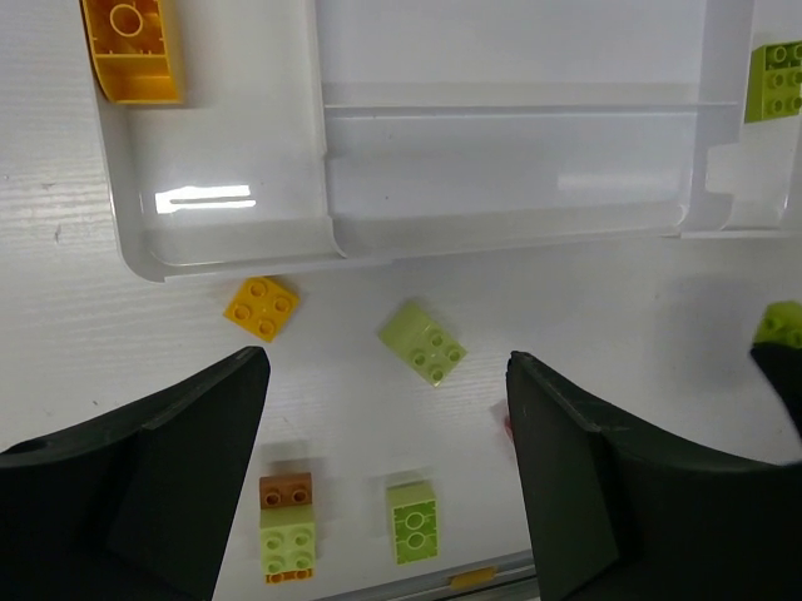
[request] Which way must the small translucent yellow-orange studded brick located at x=263, y=306 move to reach the light green lego brick located at x=414, y=334, left or right?
[reply] right
[request] To line up with the white shallow plastic tray located at x=348, y=132, should the gripper slide right or left?
[reply] left
[request] In image coordinates, must the white shallow plastic tray located at x=348, y=132 move up or down to reach the small translucent yellow-orange studded brick located at x=263, y=306?
[reply] down
